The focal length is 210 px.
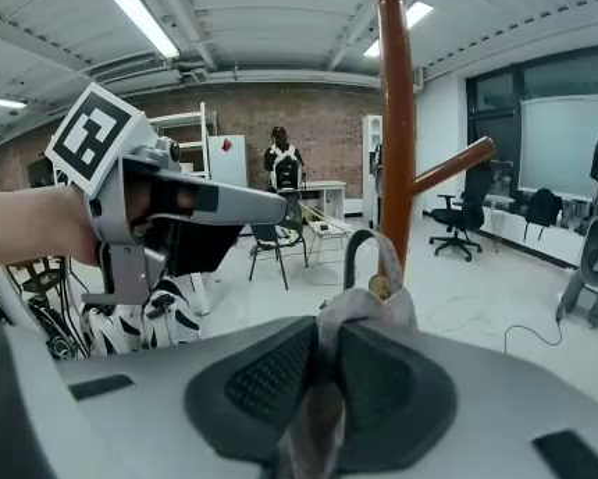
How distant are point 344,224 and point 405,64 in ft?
5.469

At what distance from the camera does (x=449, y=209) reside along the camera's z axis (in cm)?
203.7

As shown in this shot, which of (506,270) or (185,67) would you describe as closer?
(506,270)

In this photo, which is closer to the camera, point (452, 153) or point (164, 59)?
point (164, 59)

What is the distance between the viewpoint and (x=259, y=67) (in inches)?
110.08

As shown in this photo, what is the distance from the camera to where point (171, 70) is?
2.109 m

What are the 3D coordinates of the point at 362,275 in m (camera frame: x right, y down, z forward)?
(0.565, 0.329, 1.837)

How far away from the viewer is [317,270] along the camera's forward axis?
2002mm

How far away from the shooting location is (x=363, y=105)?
3.008 m

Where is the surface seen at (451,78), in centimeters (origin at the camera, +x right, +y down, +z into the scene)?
(230.9, -244.3, 214.7)

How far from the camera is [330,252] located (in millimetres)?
2338

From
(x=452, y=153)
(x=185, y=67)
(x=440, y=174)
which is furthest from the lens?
(x=452, y=153)

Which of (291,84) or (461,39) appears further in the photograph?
(291,84)

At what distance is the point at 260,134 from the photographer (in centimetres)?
303.8

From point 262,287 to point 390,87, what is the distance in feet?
5.878

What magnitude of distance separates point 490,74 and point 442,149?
4.600 feet

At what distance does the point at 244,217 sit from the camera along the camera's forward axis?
155 millimetres

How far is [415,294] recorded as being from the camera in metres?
1.503

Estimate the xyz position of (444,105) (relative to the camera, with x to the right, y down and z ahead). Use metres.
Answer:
(2.288, -2.108, 2.437)

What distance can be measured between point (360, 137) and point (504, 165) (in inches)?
90.43

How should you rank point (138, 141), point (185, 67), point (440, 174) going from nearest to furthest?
point (138, 141) → point (440, 174) → point (185, 67)

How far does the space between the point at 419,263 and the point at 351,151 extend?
7.421ft

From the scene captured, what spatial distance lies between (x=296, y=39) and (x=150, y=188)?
316.6 cm
